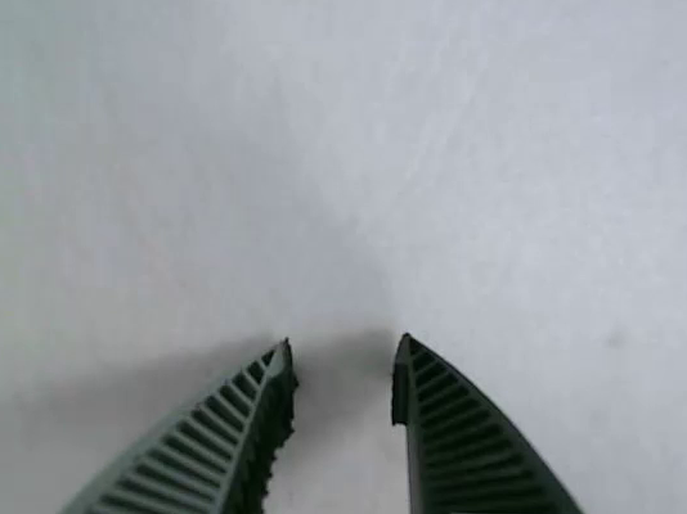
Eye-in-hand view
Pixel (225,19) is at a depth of 5 inches.
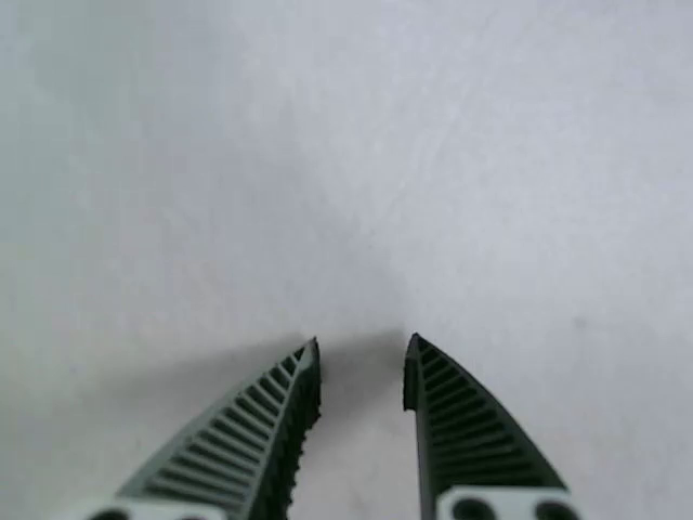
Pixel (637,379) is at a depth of 6 inches.
